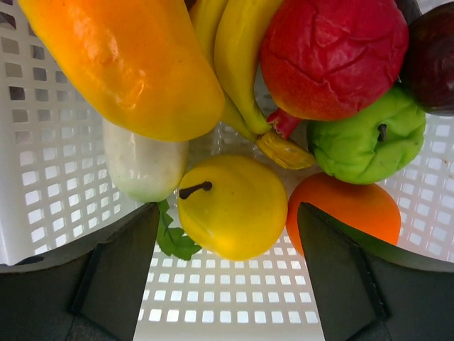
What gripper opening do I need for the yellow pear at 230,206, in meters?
Looks like 0.075 m.

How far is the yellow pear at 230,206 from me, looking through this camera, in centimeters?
The camera is 16.7 cm from the yellow pear at 230,206.

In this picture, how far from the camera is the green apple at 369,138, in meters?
0.153 m or so.

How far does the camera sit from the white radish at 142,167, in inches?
Close to 6.8 in.

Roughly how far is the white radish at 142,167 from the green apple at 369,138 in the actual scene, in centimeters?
13.4 cm or so.

